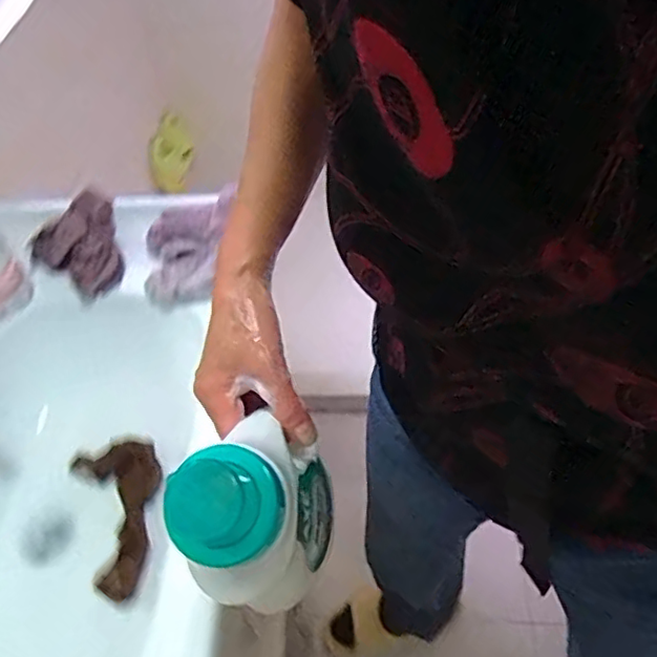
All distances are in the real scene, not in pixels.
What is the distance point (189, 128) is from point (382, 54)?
1847 mm

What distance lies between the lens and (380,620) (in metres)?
1.213

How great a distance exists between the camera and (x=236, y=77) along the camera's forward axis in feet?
6.749

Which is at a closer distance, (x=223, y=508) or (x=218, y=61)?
(x=223, y=508)

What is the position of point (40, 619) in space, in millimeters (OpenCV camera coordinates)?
(-306, 309, 666)

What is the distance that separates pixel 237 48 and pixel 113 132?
2.171ft

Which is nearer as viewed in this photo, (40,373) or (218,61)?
(40,373)

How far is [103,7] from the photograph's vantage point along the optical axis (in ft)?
4.869

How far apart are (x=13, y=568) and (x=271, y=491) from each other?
518 mm

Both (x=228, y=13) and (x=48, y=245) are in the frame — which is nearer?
(x=48, y=245)

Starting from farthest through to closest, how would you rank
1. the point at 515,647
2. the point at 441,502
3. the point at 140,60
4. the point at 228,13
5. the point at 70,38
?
the point at 228,13 > the point at 140,60 > the point at 70,38 > the point at 515,647 > the point at 441,502

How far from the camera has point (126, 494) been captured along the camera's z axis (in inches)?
29.75

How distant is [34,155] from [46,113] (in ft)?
0.338

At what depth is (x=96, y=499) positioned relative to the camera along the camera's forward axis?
782mm

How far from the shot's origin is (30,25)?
1203 millimetres

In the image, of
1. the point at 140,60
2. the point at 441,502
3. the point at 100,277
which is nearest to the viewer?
the point at 441,502

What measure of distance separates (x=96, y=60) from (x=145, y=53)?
0.258m

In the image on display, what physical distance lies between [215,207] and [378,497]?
0.429m

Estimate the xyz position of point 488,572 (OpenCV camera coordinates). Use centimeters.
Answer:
(26.5, 40.4, 103.9)

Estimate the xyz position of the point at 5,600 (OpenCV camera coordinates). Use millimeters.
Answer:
(-347, 293, 675)

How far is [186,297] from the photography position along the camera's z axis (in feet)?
2.582

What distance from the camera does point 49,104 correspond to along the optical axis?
4.212 feet

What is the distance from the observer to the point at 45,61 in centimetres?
126.8
